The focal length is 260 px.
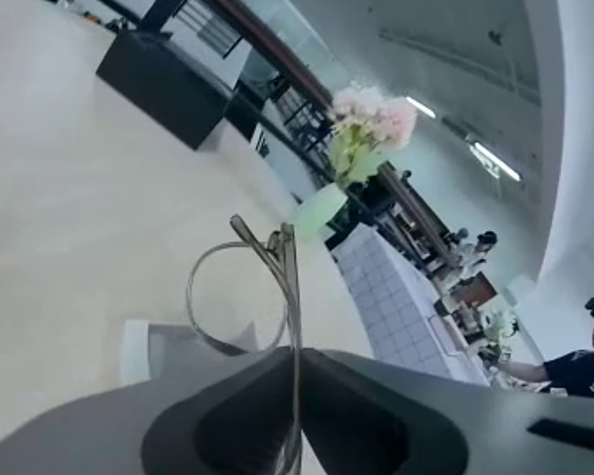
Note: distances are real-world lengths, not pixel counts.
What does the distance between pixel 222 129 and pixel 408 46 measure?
17.086 feet

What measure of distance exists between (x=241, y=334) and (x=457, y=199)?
562.9 centimetres

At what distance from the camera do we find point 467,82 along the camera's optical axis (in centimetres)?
337.4

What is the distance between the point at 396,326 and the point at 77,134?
1.014 meters

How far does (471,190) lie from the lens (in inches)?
181.39

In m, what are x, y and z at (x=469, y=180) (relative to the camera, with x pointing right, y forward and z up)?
(3.465, 4.663, 1.112)

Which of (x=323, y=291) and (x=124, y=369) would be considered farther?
(x=323, y=291)

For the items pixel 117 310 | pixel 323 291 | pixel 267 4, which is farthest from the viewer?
pixel 267 4

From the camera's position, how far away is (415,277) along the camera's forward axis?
4.228 ft

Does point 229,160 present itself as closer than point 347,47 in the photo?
Yes

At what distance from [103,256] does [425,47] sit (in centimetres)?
524.2

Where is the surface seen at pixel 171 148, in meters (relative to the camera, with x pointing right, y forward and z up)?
(-0.177, 0.337, 0.125)

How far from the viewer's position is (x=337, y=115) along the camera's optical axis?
0.360 m

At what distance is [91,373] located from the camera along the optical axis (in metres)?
0.129

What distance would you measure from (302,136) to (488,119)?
331.4 cm

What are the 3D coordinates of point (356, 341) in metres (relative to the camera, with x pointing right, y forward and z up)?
(0.098, 0.419, -0.174)

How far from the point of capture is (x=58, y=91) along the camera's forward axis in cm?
21.1

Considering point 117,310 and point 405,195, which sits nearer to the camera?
point 117,310

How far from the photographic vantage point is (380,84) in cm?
526.8

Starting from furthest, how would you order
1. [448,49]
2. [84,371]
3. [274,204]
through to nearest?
[448,49] → [274,204] → [84,371]

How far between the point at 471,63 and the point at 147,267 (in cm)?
467.7

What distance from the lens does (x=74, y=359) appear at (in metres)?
0.126

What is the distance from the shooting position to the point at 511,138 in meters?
3.395
